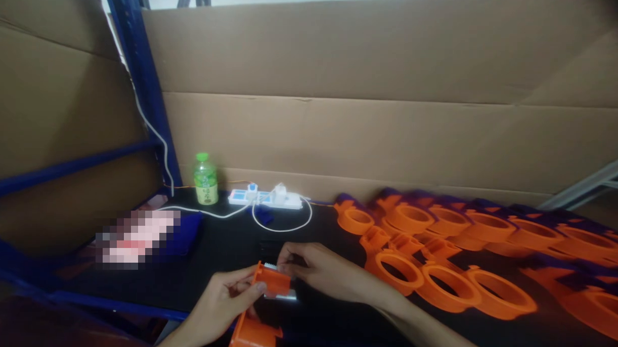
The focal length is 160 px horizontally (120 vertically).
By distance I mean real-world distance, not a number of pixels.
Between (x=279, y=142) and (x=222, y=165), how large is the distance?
0.200 meters

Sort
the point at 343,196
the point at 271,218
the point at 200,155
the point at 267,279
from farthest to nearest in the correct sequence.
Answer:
the point at 343,196, the point at 271,218, the point at 200,155, the point at 267,279

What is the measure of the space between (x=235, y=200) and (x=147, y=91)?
436 millimetres

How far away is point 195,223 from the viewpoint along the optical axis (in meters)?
0.329

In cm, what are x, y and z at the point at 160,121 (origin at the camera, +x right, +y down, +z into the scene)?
(-38.5, -18.3, 33.0)

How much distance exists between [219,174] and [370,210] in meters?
0.513

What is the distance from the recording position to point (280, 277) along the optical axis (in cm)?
25.3

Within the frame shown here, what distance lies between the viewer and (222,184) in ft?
1.606

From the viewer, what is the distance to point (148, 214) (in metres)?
0.416

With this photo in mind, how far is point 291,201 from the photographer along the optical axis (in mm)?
521

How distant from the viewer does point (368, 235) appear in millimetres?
478

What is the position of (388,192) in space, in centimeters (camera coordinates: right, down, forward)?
(21.7, 7.2, 56.9)

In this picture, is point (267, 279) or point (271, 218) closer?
point (267, 279)

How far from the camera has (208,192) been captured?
1.316ft

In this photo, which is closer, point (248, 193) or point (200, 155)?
point (200, 155)

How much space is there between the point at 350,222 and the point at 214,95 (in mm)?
551

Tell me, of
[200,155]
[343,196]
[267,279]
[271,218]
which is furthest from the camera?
[343,196]

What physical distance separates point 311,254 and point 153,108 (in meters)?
0.534

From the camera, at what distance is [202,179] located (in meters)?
0.369

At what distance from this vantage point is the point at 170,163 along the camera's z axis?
0.410 meters

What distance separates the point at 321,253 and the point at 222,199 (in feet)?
1.241

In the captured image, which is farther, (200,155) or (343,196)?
(343,196)

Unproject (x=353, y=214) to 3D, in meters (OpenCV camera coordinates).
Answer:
(0.108, 0.146, 0.494)
